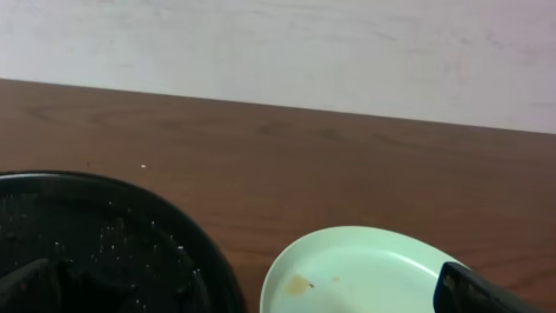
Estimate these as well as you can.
- Is it the case that the pale wall @ 246,17 lies farther from the camera than the spot at 33,235?
= Yes.
- Work out how far the spot at 417,174 is from the camera's viewpoint. Answer in mm.
= 515
- What distance is the spot at 2,246 from the camera at, in mm?
= 299
- What depth does the camera see the spot at 102,139 at, in mm?
= 481
- What depth does the camera see the spot at 6,221 at, in mm?
= 320
- Distance of the pale wall @ 246,17 relative to the spot at 2,246, in mm?
= 426
- How far does the camera sit from the spot at 394,118, in mm?
= 670
